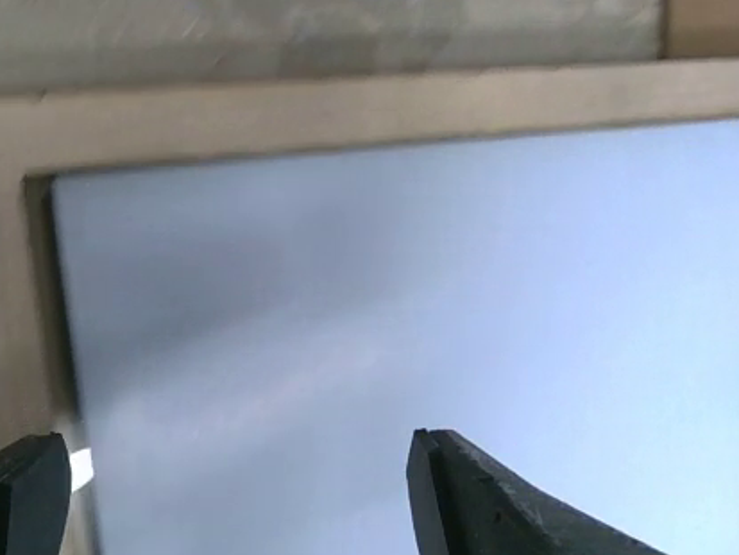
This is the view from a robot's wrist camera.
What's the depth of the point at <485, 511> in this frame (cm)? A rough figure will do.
It's roughly 11 centimeters from the lens.
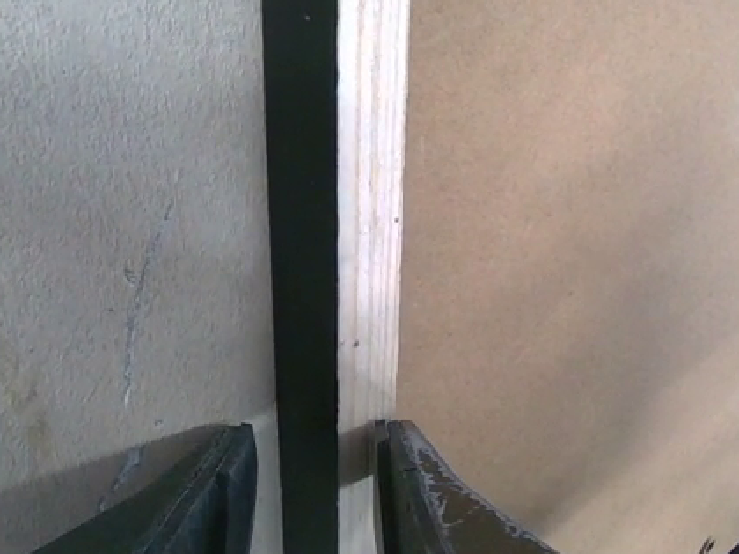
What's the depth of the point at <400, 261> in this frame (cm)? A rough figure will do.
It's roughly 15 centimeters from the lens.
